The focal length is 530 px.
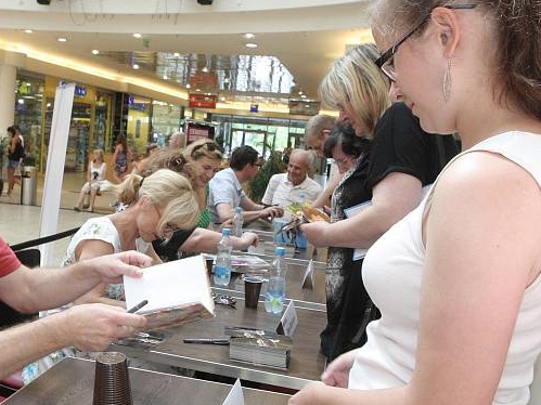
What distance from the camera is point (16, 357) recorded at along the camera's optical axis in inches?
48.2

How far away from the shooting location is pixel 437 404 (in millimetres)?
705

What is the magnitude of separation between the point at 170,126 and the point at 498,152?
24.5 m

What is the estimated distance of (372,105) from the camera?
2036mm

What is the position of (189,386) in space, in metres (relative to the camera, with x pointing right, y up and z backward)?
(-0.25, -0.56, -1.58)

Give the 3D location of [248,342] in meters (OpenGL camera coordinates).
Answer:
(-0.08, -0.48, -1.81)

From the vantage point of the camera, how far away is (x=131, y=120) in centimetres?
1984

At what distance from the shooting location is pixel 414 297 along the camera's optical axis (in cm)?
80

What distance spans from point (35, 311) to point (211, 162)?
9.19 ft

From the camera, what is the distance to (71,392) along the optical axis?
145 centimetres

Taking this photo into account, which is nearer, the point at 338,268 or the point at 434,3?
the point at 434,3

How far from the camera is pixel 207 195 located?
18.5 ft

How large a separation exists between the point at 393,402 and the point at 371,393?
59 millimetres

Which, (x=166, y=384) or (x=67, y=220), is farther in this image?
(x=67, y=220)

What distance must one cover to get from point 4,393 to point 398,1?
2153mm

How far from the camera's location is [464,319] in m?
0.67

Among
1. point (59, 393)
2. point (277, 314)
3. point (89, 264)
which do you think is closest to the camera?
point (59, 393)

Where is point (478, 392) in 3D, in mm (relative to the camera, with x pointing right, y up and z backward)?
(258, -239, -690)

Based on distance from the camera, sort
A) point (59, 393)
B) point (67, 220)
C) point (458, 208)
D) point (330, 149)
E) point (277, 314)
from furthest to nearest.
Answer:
point (67, 220) > point (330, 149) > point (277, 314) > point (59, 393) > point (458, 208)

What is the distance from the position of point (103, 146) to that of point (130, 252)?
17.6 metres

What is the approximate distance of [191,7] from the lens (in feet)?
29.4

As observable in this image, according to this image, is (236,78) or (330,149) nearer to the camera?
(330,149)

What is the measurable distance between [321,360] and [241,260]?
150cm
